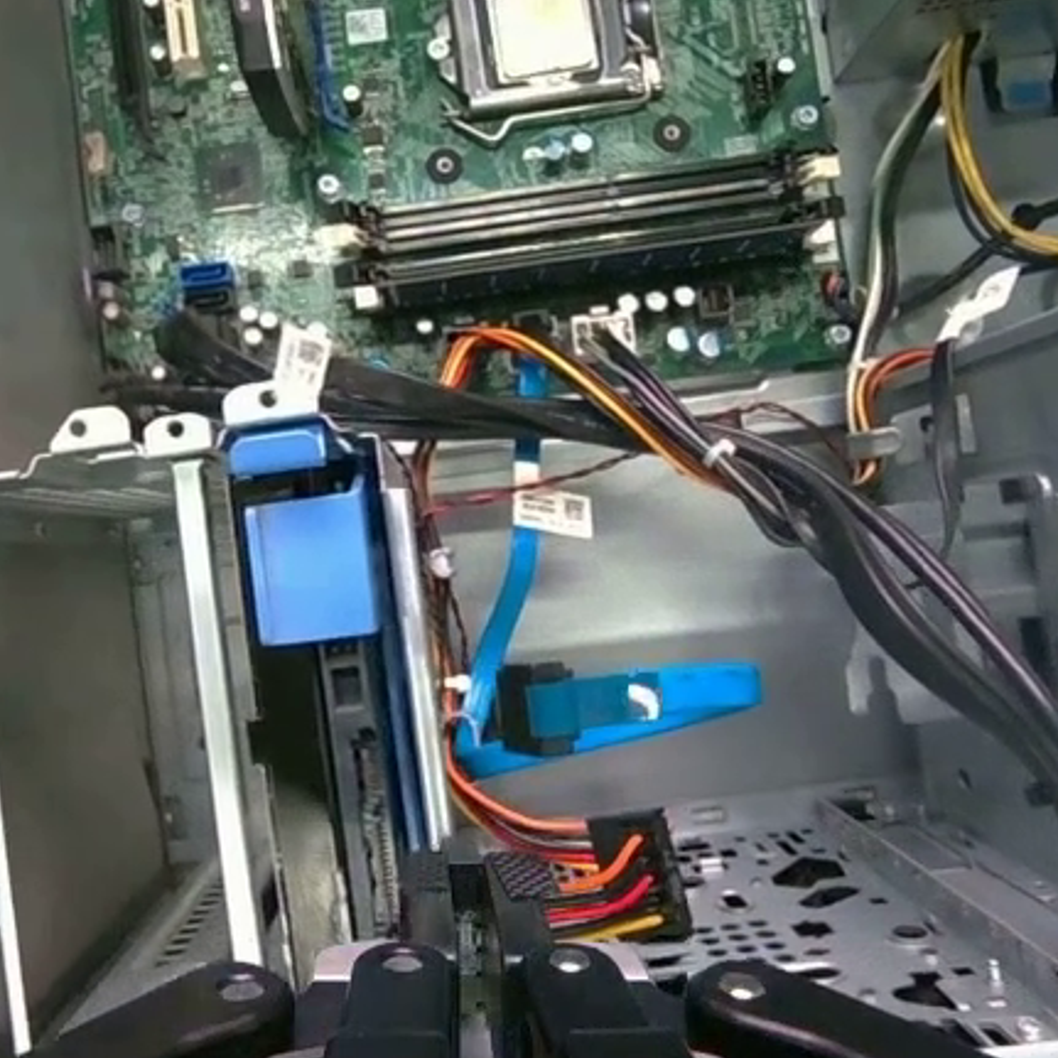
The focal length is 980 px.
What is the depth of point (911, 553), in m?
0.231
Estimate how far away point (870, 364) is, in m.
0.294
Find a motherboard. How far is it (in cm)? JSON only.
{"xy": [389, 136], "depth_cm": 32.2}
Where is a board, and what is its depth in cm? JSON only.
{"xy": [197, 180], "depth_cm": 32.4}
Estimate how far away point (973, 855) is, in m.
0.273
